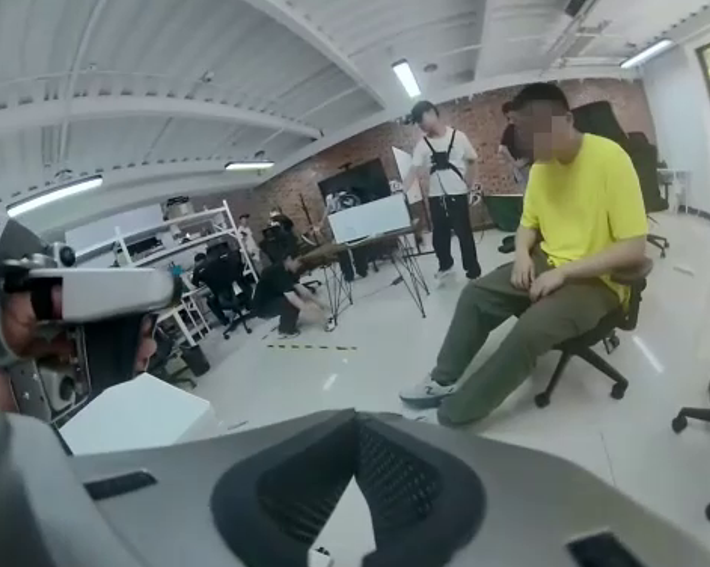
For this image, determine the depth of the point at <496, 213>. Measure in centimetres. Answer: 335.7 cm
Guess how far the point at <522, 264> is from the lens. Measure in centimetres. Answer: 77.0 cm
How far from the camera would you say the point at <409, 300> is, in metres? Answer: 2.193 m
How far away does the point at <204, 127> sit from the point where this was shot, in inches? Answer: 101.2 in
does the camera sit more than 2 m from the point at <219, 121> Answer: Yes
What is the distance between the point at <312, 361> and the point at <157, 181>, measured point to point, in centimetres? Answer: 410.2 cm
